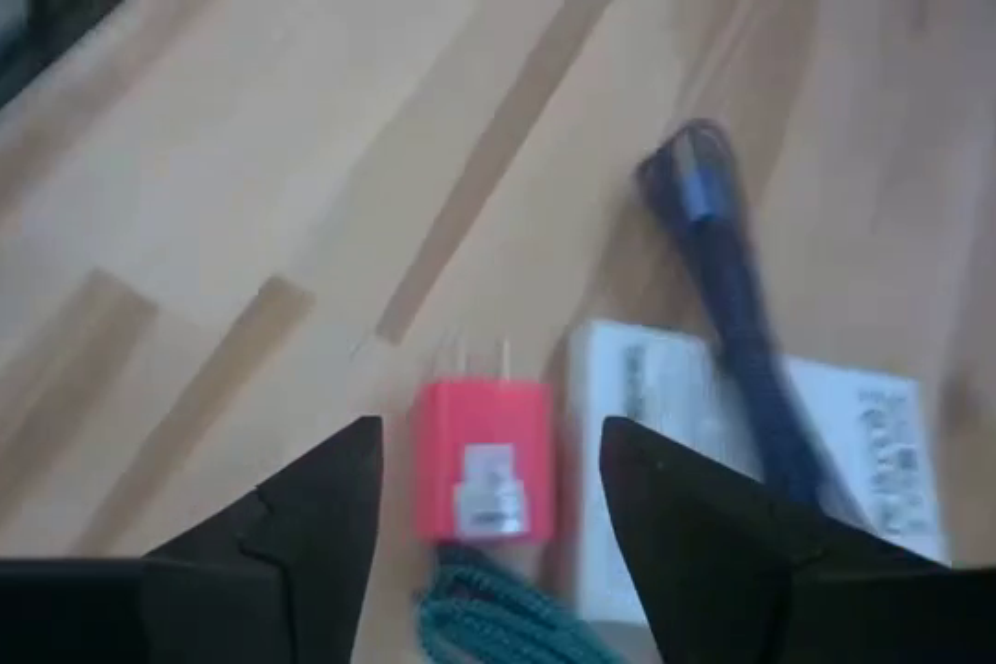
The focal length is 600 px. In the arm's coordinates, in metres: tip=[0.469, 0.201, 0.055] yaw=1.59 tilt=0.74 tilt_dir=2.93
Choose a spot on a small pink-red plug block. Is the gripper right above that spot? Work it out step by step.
Small pink-red plug block: at (480, 458)
Spot straight below the gripper: (449, 466)
Offset right in the image ≈ 0.007 m
Offset up in the image ≈ 0.002 m
Image right, in the arm's axes = (cos(yaw), sin(yaw)) = (cos(1.59), sin(1.59)) = (-0.019, 1.000)
Image up, in the arm's axes = (-sin(yaw), cos(yaw)) = (-1.000, -0.019)
Move = offset right × image right + offset up × image up = 0.007 × (-0.019, 1.000) + 0.002 × (-1.000, -0.019) = (-0.002, 0.007) m
Goal = tip + move = (0.469, 0.201) + (-0.002, 0.007) = (0.467, 0.208) m
Length of the move = √((-0.002)² + 0.007²) = 0.007 m
Lined up (within 0.02 m)? 0.007 < 0.02, so yes
